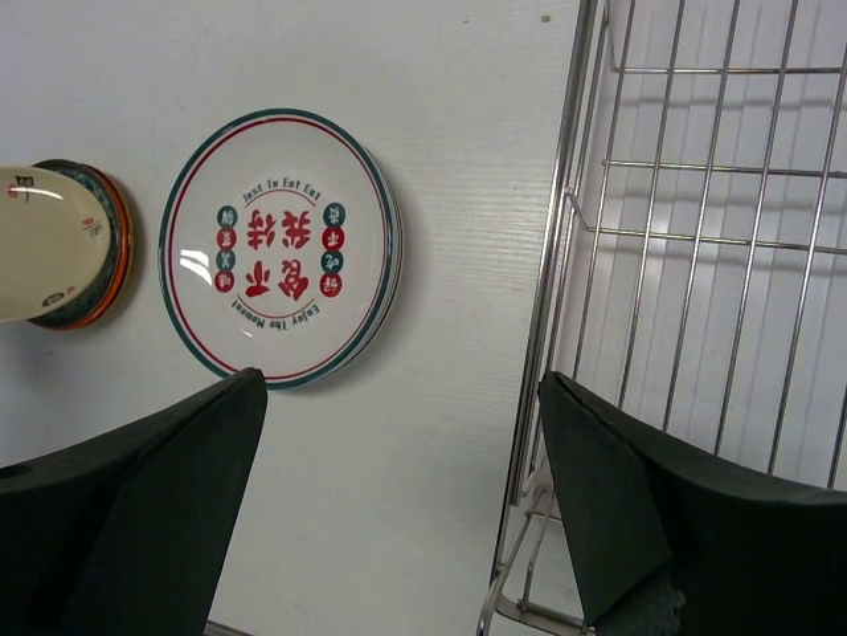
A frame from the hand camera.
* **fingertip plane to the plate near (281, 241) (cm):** 20.9
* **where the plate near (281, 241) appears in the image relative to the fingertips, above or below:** above
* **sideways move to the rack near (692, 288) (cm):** 16.4 right
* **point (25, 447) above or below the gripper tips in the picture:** below
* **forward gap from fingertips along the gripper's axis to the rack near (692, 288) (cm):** 12.9
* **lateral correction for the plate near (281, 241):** left
